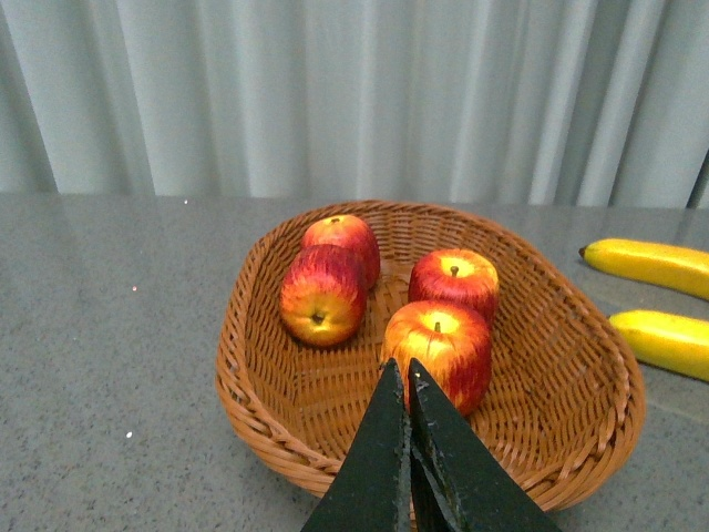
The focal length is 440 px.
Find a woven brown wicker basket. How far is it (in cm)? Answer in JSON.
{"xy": [559, 416], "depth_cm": 26.1}
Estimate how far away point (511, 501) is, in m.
0.06
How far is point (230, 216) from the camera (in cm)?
59.3
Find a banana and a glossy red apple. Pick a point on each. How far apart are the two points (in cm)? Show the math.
Banana: pixel (670, 266), depth ≈ 43.2 cm
Glossy red apple: pixel (459, 276), depth ≈ 31.8 cm
Gap across the image ≈ 23.7 cm
Depth gap = 43.2 - 31.8 = 11.4 cm
Straight-line distance = √(gap across the image² + depth gap²) = √(23.7² + 11.4²) = 26.3 cm
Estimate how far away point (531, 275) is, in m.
0.35
